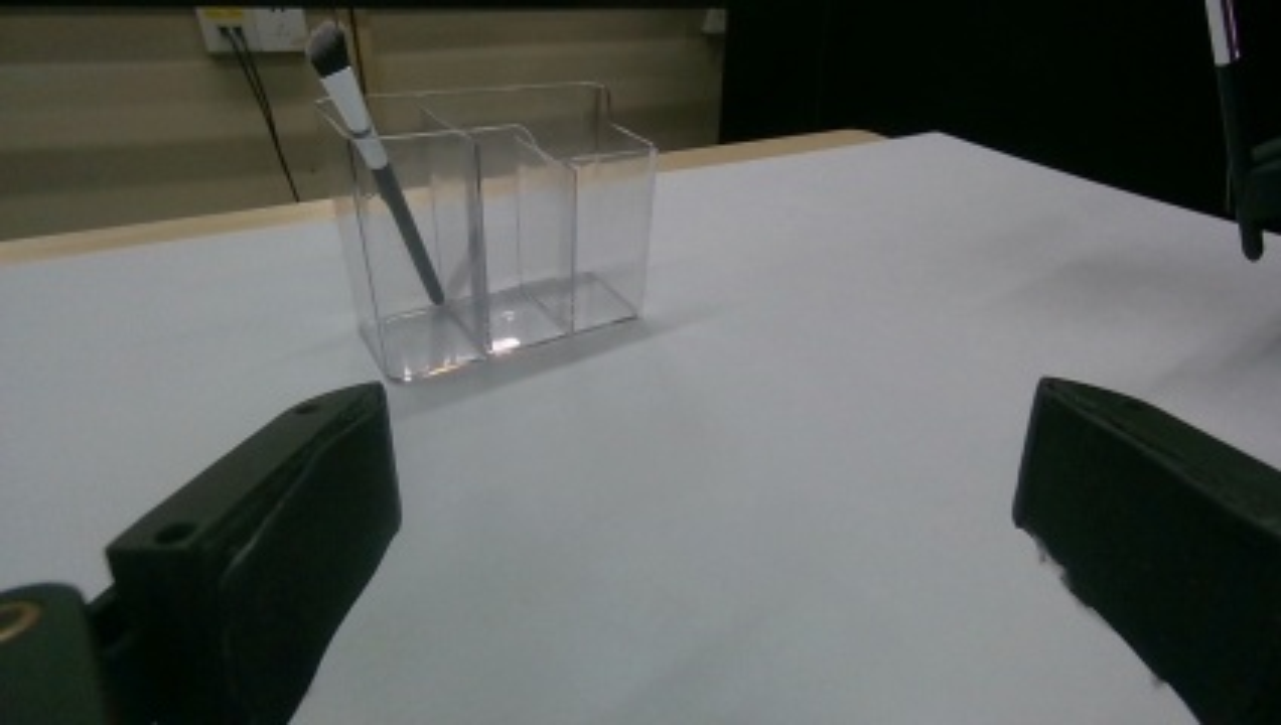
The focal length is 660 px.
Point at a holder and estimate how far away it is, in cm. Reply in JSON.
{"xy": [521, 173], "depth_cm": 25.2}
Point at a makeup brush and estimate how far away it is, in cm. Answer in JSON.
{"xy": [327, 46], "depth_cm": 18.7}
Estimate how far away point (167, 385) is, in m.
0.264
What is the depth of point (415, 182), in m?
0.231
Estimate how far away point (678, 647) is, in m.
0.183
